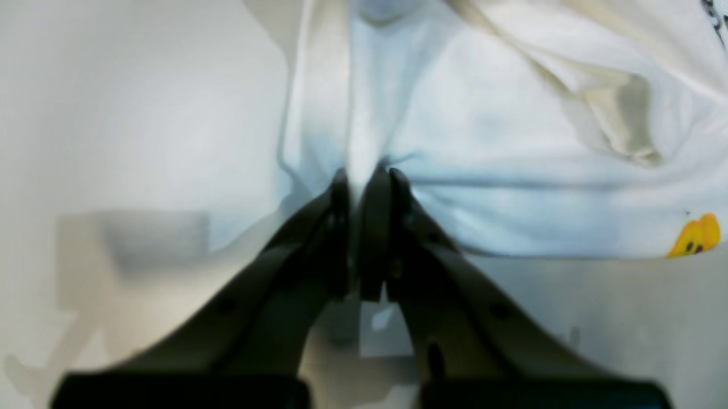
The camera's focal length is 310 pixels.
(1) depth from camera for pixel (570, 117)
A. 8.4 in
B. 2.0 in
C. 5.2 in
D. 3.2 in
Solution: C.
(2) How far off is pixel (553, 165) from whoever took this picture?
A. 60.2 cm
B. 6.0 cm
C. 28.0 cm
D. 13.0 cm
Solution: D.
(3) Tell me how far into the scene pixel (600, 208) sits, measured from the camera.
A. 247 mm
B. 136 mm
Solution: B.
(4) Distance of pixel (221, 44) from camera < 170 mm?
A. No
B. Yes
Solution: B.
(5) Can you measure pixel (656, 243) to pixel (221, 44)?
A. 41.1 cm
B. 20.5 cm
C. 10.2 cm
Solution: B.
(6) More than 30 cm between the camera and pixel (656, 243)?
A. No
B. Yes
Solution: A.
